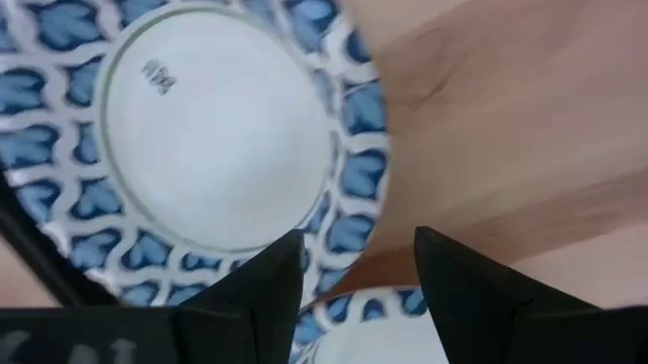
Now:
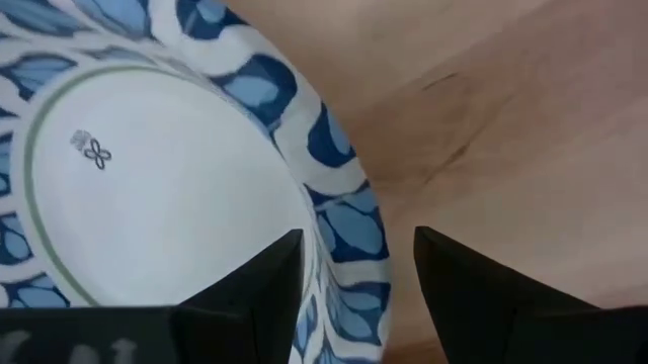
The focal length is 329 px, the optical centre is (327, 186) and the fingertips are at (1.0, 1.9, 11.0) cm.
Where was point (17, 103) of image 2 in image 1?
[115, 30]
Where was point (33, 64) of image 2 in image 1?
[138, 0]
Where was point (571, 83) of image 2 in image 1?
[516, 39]
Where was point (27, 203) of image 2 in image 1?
[100, 118]
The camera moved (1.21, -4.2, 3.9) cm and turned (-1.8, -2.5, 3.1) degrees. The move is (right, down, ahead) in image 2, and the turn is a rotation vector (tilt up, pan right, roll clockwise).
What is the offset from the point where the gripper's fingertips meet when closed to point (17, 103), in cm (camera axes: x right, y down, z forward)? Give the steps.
Match in image 1: (115, 30)
Lens distortion: small
With the camera's turn undone = (115, 30) rotated by (1.8, 2.5, -3.1) degrees = (124, 33)
Parallax in x = 124 − 17 = 107 px
Pixels from centre = 124 − 327 = -203 px
Depth = (focal length × move right − pixels from centre × move ahead) / parallax = (329 × 1.21 − (-203) × 3.9) / 107 = (398.09 − (-791.7)) / 107 = 1189.79 / 107 = 11.1 cm
Right of the camera = (x − centre x) × depth / focal length = (17 − 327) × 11.1 / 329 = -10.5 cm
Down from the camera = (y − centre y) × depth / focal length = (103 − 186) × 11.1 / 329 = -2.8 cm
Offset = (right, down, depth) − fingertips = (-10.5, -2.8, 11.1) − (1.0, 1.9, 11.0) = (-11.5, -4.7, 0.1) cm
Between the fingers? no
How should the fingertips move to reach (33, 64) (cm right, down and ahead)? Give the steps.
Match in image 1: (138, 0)
Lens distortion: small
With the camera's turn undone = (138, 0) rotated by (1.8, 2.5, -3.1) degrees = (144, 1)
Parallax in x = 144 − 33 = 111 px
Pixels from centre = 144 − 327 = -183 px
Depth = (focal length × move right − pixels from centre × move ahead) / parallax = (329 × 1.21 − (-183) × 3.9) / 111 = (398.09 − (-713.7)) / 111 = 1111.79 / 111 = 10.0 cm
Right of the camera = (x − centre x) × depth / focal length = (33 − 327) × 10.0 / 329 = -8.9 cm
Down from the camera = (y − centre y) × depth / focal length = (64 − 186) × 10.0 / 329 = -3.7 cm
Offset = (right, down, depth) − fingertips = (-8.9, -3.7, 10.0) − (1.0, 1.9, 11.0) = (-9.9, -5.6, -1.0) cm
Between the fingers? no
